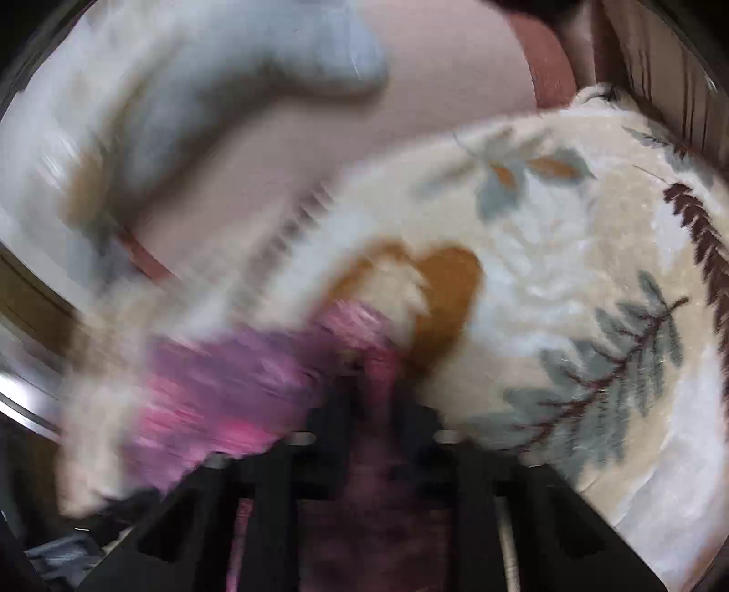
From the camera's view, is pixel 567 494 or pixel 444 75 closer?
pixel 567 494

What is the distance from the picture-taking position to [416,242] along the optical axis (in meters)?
0.193

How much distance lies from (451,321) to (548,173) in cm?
15.2

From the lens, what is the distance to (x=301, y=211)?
0.947 feet

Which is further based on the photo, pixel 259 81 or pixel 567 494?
pixel 259 81

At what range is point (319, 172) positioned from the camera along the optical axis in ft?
1.033

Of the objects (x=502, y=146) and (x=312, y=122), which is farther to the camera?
(x=312, y=122)

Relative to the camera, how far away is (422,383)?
0.143 meters

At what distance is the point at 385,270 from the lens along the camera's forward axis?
192 mm

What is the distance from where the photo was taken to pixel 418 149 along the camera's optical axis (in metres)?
0.268

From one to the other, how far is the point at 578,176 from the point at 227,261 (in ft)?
1.211

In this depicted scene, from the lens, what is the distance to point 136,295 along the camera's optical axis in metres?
0.413

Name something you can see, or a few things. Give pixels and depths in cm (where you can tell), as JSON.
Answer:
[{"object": "blanket", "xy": [570, 273], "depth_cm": 12.9}, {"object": "purple garment", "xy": [237, 378]}]

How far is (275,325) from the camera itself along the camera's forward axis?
21.0 centimetres

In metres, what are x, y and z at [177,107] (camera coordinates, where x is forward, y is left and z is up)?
(0.183, 0.205, 0.216)

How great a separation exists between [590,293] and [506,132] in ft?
0.687

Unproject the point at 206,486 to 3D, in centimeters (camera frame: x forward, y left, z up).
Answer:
(5.7, 4.5, -4.9)

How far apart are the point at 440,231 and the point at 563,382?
0.129 m
